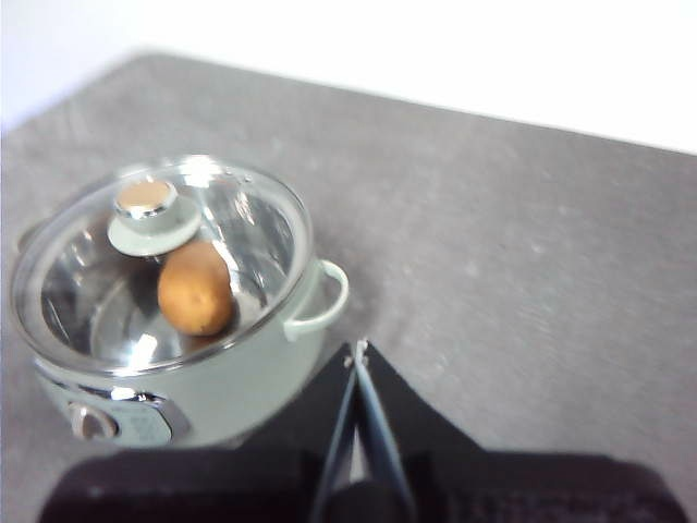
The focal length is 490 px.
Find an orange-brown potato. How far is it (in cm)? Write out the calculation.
Pixel: (197, 286)
Endpoints: (158, 297), (230, 282)
Apparent size = √((230 − 158)² + (297 − 282)²) = 74 px
Physical size ≈ 6.2 cm
Depth = focal length × physical size / apparent size = 490 × 6.2 / 74 = 41.1 cm
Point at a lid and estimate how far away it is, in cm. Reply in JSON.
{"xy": [252, 218], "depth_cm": 47.2}
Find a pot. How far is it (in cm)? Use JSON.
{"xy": [234, 381], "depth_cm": 36.5}
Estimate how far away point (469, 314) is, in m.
0.53
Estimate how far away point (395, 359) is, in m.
0.49
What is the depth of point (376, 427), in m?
0.09
